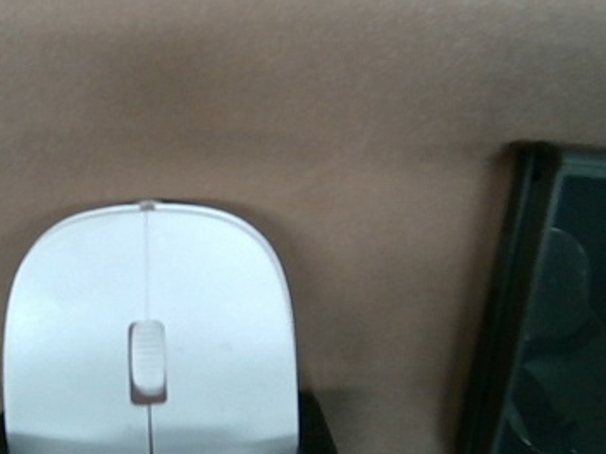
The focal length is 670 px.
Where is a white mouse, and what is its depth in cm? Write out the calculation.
Position in the image: (152, 415)
Endpoints: (6, 403), (296, 403)
Size in the image = 296 - 6 = 290 px
Physical size ≈ 5.6 cm
Depth = focal length · physical size / size in the image = 670 · 5.6 / 290 = 12.9 cm
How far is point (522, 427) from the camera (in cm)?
13.0
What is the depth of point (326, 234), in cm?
13.8
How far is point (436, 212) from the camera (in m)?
0.137
